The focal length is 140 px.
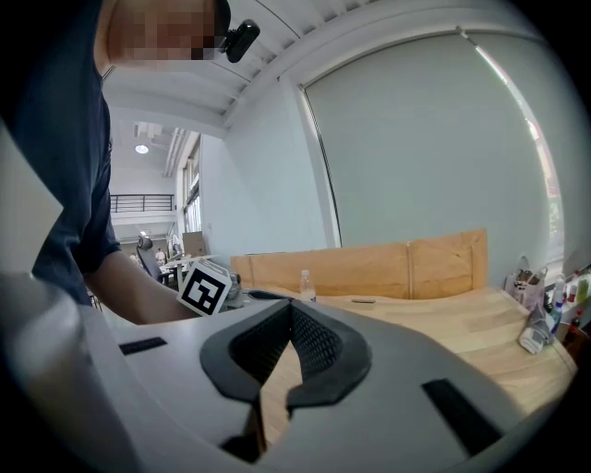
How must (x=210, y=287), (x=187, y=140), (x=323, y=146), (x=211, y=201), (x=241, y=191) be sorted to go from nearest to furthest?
(x=210, y=287)
(x=323, y=146)
(x=241, y=191)
(x=211, y=201)
(x=187, y=140)

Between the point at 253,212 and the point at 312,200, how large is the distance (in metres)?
0.718

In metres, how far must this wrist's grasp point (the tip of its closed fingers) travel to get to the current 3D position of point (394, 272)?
0.727

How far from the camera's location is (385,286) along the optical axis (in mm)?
634

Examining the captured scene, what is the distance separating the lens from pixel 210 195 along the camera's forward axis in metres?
2.144

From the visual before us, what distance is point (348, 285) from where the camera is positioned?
755mm

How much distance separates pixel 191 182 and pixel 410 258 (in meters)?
6.246

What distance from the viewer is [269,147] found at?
3.859ft

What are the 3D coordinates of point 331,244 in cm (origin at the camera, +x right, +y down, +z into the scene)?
(25.0, 7.3, 92.7)

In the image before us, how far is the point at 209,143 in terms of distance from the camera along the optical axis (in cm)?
218.7

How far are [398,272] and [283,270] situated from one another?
76.4 centimetres

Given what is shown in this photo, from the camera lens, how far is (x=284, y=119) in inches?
40.80

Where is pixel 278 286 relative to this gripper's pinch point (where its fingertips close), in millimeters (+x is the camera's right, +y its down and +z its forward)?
(-131, 388, 1000)

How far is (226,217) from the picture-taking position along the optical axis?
5.807 feet

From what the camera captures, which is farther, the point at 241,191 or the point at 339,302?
the point at 241,191

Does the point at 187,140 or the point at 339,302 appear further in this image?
the point at 187,140

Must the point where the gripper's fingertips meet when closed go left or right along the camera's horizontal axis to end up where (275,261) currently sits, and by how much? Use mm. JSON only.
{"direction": "left", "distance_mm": 150}

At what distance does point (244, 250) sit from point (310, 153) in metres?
1.215

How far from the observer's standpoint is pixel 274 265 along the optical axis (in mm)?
1114

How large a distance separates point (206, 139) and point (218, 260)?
2.530m

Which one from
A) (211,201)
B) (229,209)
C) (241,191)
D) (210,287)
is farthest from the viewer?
(211,201)

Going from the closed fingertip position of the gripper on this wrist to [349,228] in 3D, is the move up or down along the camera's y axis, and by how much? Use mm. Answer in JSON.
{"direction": "up", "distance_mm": 89}

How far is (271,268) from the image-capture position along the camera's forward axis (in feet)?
3.741

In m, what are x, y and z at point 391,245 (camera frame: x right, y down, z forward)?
(0.479, 0.059, 0.618)

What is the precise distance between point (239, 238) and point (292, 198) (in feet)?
2.960

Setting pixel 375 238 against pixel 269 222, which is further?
pixel 269 222

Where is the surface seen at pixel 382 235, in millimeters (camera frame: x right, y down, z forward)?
(600, 11, 866)
